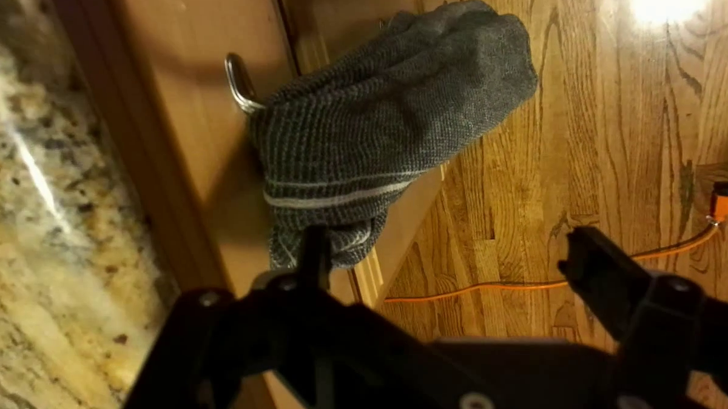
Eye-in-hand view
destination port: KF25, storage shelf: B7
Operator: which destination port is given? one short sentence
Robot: The destination port is KF25.
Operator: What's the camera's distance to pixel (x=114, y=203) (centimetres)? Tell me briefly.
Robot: In camera coordinates, pixel (x=114, y=203) has a depth of 13.5cm.
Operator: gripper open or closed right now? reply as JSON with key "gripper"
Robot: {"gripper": "open"}
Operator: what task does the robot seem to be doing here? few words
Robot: handling a towel hung on a handle
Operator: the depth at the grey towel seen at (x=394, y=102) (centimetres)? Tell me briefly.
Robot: Relative to the camera, the grey towel seen at (x=394, y=102) sits at a depth of 27.8cm.
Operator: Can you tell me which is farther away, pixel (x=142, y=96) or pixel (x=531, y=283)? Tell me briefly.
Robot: Looking at pixel (x=142, y=96) and pixel (x=531, y=283), the one further back is pixel (x=531, y=283).
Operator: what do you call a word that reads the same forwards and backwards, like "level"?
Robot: a palindrome
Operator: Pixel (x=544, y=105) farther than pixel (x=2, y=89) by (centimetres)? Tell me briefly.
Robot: The extra depth of pixel (x=544, y=105) over pixel (x=2, y=89) is 85.7cm.
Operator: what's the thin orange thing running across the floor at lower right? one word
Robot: Cord
